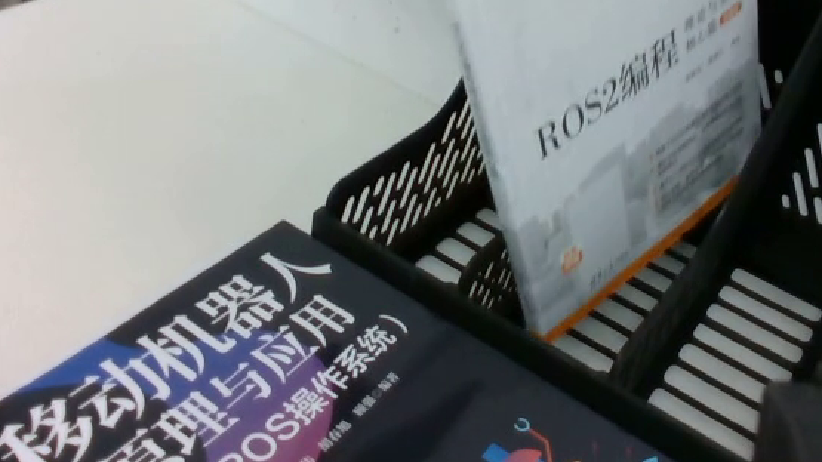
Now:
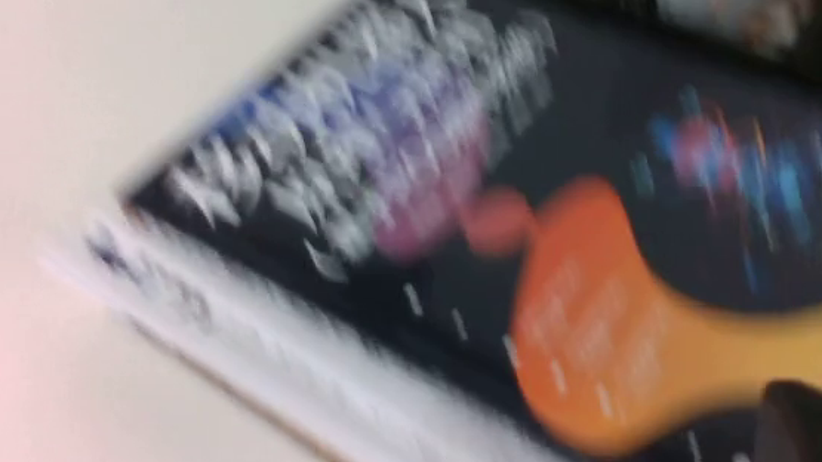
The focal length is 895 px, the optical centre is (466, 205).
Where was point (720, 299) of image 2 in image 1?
out of view
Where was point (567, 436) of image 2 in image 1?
out of view
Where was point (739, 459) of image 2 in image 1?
out of view
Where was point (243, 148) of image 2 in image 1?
[78, 405]
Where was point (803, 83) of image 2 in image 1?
[622, 424]
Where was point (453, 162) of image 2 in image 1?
[291, 452]
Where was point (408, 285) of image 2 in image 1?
out of view
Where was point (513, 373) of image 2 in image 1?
out of view
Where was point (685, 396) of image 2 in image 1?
out of view
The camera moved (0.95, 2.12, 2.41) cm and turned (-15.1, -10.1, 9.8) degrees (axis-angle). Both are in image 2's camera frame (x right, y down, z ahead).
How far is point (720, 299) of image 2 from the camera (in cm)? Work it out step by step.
In image 1: out of view, so can't triangulate
Estimated depth ≈ 28.4 cm
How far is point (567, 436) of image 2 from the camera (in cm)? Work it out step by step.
In image 1: out of view, so can't triangulate
Estimated depth ≈ 26.2 cm
